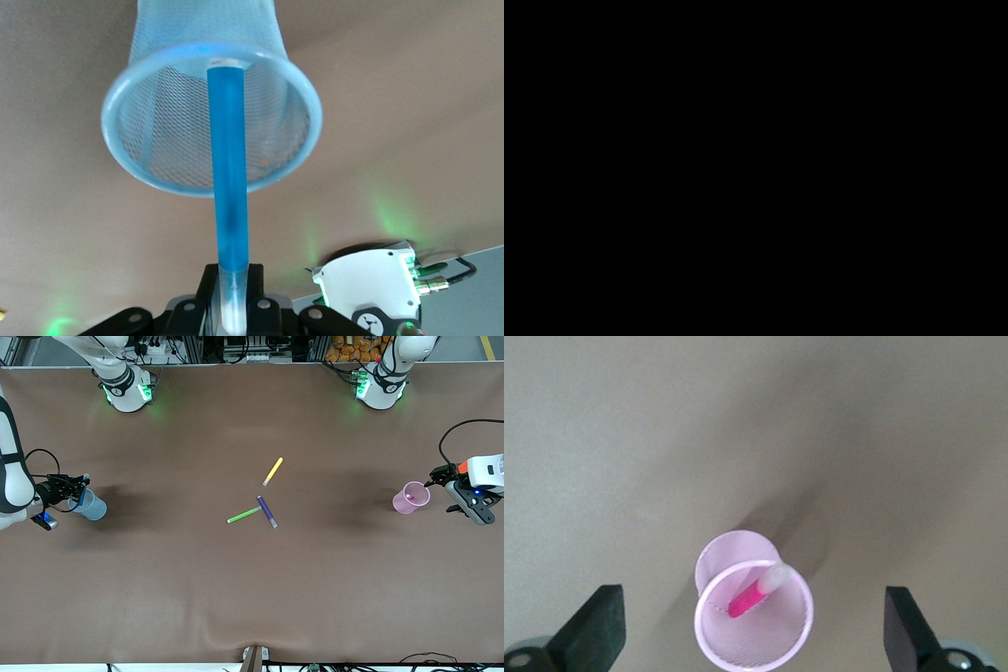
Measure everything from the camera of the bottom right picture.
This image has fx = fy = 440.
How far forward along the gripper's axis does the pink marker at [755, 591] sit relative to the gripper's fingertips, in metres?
0.183 m.
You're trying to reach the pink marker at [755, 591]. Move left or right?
Left.
